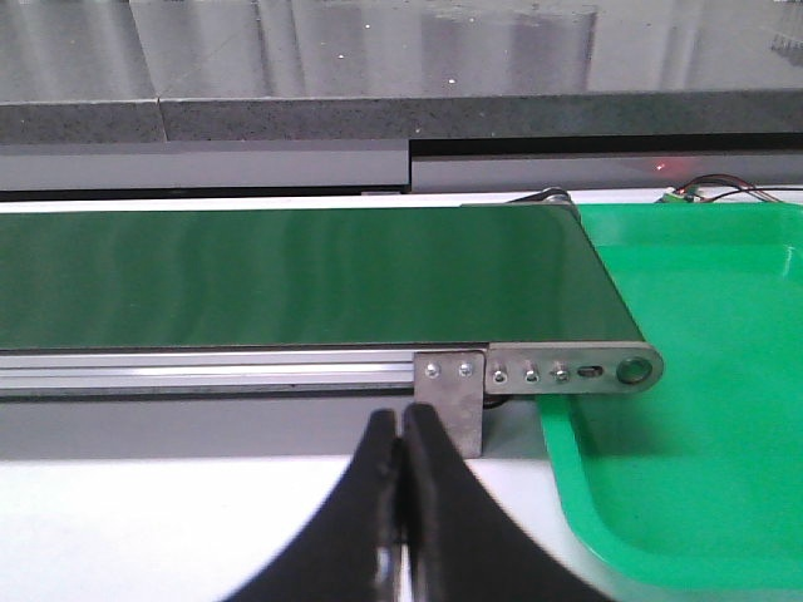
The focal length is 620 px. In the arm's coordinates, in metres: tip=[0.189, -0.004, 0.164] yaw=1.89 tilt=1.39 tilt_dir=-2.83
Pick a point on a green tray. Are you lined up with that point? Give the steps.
Green tray: pixel (703, 376)
Where the gripper would land if lowered straight down: below the image
Gap right in the image: about 0.176 m
Gap up in the image: about 0.205 m
Image right, in the arm's axes = (cos(yaw), sin(yaw)) = (cos(1.89), sin(1.89)) = (-0.314, 0.949)
Image up, in the arm's axes = (-sin(yaw), cos(yaw)) = (-0.949, -0.314)
Move = gap right * image right + gap up * image up = 0.176 * (-0.314, 0.949) + 0.205 * (-0.949, -0.314) = (-0.250, 0.103) m
New position = tip + move = (0.189, -0.004) + (-0.250, 0.103) = (-0.061, 0.099) m
Length of the move = sqrt((-0.250)^2 + 0.103^2) = 0.270 m
Lined up (within 0.02 m)? 0.270 >= 0.02, so no
